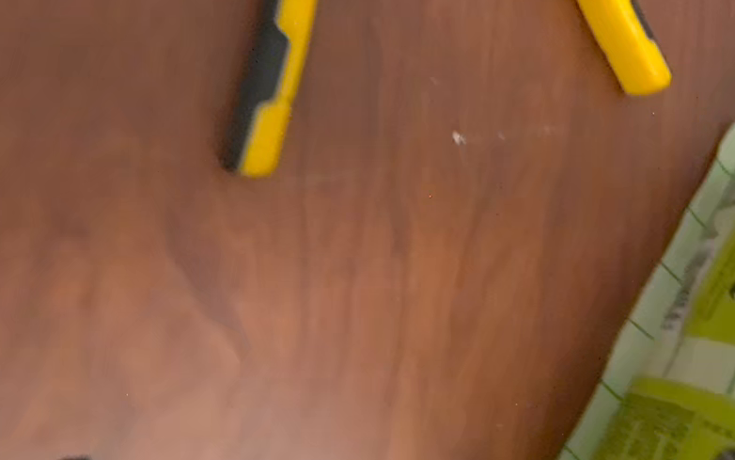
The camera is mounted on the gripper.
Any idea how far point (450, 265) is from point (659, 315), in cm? Approx. 8.7 centimeters
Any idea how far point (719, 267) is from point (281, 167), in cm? Approx. 14.1 centimeters
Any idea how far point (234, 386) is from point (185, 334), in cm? Approx. 1.8 centimeters
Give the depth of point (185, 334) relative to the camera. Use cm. Approx. 16.6 centimeters
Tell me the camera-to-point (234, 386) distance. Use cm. Approx. 17.1 centimeters
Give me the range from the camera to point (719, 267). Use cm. Approx. 20.0 centimeters
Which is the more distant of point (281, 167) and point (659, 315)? Point (659, 315)
